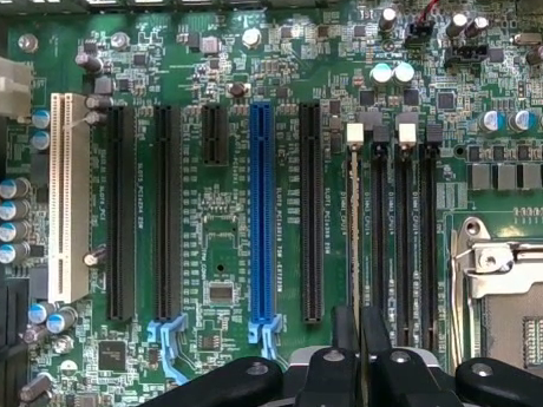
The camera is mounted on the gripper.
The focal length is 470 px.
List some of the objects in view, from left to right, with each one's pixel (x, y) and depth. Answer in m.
cylindrical capacitor: [65, 317], 0.196 m
white PCI slot: [69, 277], 0.189 m
cylindrical capacitor: [91, 64], 0.199 m
black expansion slot: [119, 129], 0.200 m
black expansion slot: [168, 215], 0.200 m
black expansion slot: [309, 113], 0.197 m
cylindrical capacitor: [387, 18], 0.191 m
cylindrical capacitor: [457, 24], 0.190 m
cylindrical capacitor: [477, 26], 0.189 m
cylindrical capacitor: [490, 122], 0.191 m
cylindrical capacitor: [522, 120], 0.190 m

